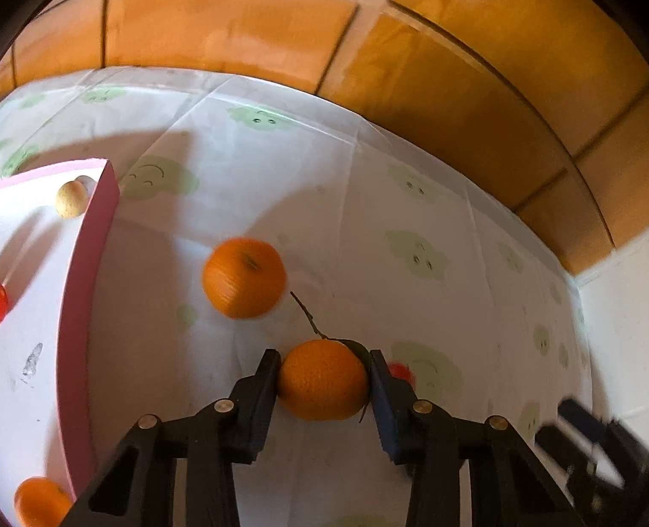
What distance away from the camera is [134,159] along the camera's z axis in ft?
0.48

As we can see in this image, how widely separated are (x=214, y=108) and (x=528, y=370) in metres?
0.43

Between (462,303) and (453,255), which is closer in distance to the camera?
(462,303)

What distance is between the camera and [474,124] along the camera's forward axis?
0.922ft

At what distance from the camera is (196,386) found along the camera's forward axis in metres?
0.10

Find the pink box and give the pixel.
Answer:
(92, 263)

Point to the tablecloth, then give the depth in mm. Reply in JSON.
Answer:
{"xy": [367, 255], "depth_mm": 183}

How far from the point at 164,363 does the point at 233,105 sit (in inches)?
9.22

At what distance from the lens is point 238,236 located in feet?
0.49

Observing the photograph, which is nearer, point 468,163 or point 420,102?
point 420,102

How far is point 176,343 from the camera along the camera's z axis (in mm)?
108

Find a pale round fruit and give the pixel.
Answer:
(71, 198)

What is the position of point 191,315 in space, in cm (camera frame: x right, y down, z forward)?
(-6.7, 2.5, 11.7)

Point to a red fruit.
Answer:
(401,372)

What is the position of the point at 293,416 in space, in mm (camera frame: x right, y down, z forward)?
(-16, 75, 113)

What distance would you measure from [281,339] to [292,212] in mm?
86

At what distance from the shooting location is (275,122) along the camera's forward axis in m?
0.22

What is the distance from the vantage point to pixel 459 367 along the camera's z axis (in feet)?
0.56

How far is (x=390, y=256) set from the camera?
7.57 inches

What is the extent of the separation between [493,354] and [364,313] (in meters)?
0.14

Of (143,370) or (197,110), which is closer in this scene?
(143,370)
